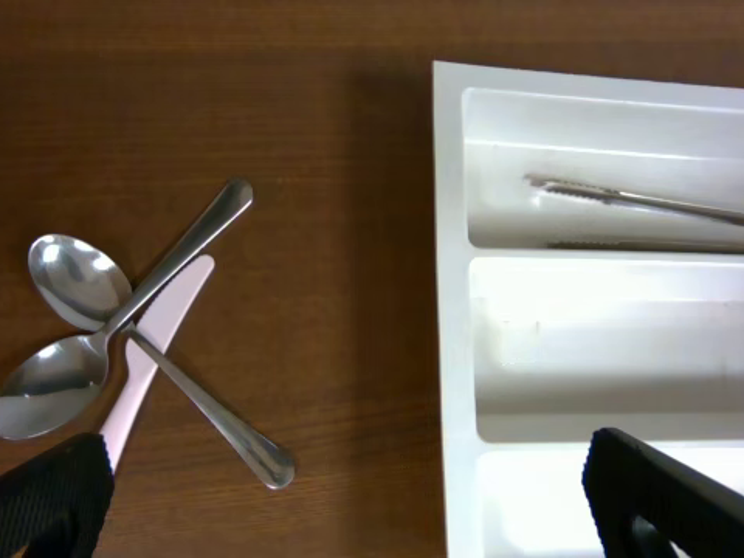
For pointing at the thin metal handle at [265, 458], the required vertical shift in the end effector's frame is down.
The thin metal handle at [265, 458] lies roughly 20.5 cm from the fingertips.
